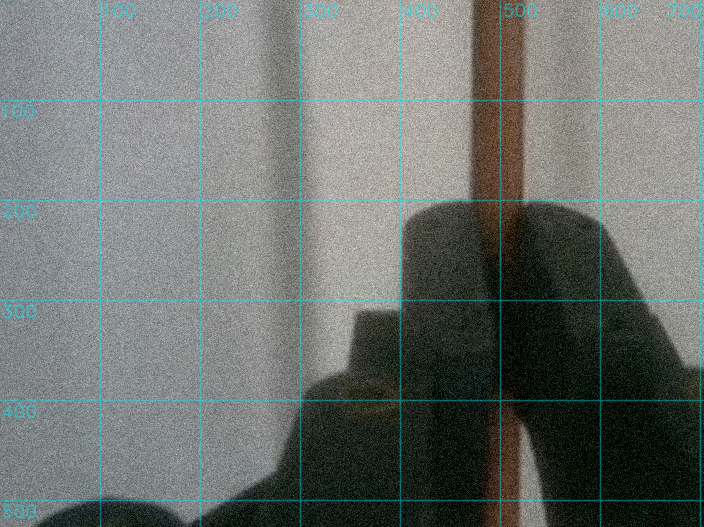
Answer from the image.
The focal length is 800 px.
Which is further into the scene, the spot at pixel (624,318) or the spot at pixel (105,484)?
Depth comparison of the spot at pixel (624,318) and the spot at pixel (105,484): the farther is the spot at pixel (105,484).
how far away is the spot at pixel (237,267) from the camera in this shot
From the viewpoint of this photo, the spot at pixel (237,267) is 6.6 inches away.
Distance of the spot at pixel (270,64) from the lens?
As far as I can tell, the spot at pixel (270,64) is 6.5 inches from the camera.
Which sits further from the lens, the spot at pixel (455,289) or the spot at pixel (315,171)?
Between the spot at pixel (315,171) and the spot at pixel (455,289), the object deeper in the scene is the spot at pixel (315,171).
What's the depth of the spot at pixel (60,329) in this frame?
The z-distance from the camera to the spot at pixel (60,329) is 6.4 inches.
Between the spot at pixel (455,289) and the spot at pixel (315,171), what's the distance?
Straight-line distance, the spot at pixel (455,289) to the spot at pixel (315,171): 3.7 inches.
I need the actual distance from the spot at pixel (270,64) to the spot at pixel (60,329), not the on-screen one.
The spot at pixel (270,64) and the spot at pixel (60,329) are 2.6 inches apart.
